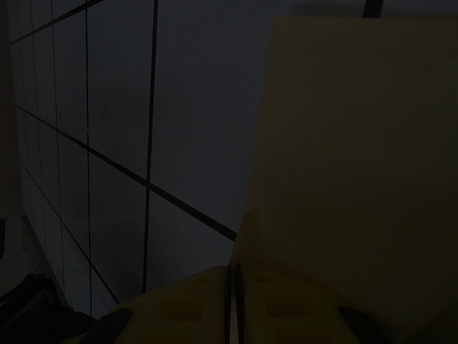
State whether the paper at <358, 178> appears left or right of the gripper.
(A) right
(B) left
A
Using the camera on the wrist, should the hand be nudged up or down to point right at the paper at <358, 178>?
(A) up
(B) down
A
